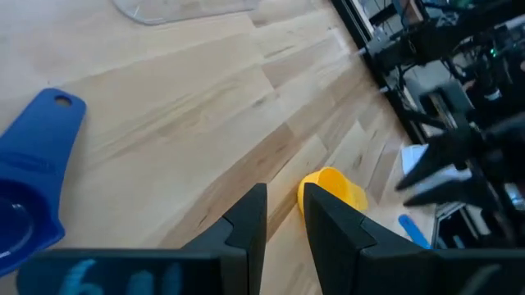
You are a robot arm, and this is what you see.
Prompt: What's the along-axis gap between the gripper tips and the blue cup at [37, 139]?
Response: Still 63 mm.

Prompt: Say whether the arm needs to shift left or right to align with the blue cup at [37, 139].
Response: Pretty sure it's left.

